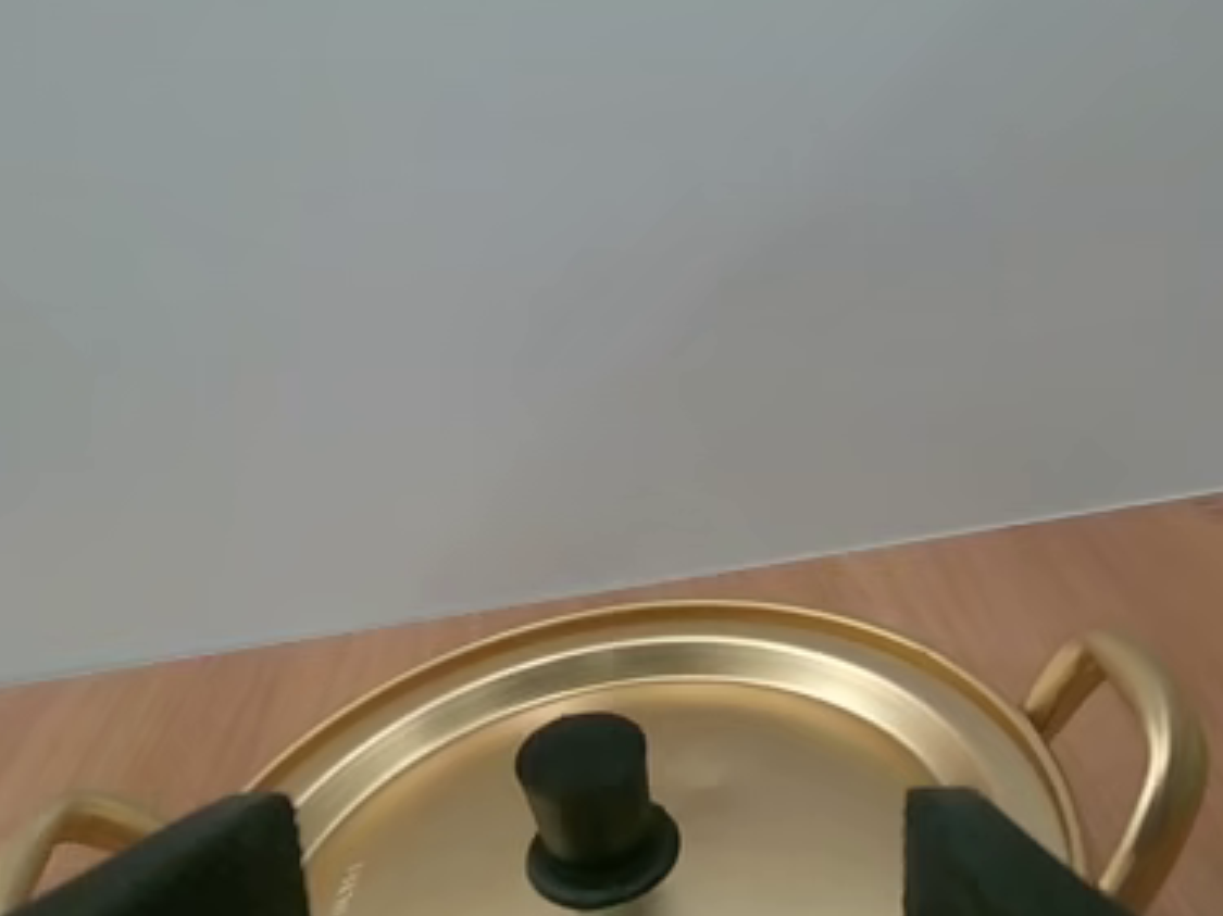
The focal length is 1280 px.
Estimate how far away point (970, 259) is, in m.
0.407
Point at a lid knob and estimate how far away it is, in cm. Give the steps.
Pixel: (604, 842)
Opposite edges: (586, 716), (609, 904)
Span in pixels = √((609 − 586)² + (904 − 716)²) = 189 px
Real span ≈ 3.2 cm
Distance from the camera = focal length × real span ÷ span in pixels = 1280 × 3.2 ÷ 189 = 21.7 cm
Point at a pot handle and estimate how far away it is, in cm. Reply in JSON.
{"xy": [89, 819], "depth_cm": 23.4}
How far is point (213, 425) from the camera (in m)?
0.409
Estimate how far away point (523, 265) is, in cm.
39.3
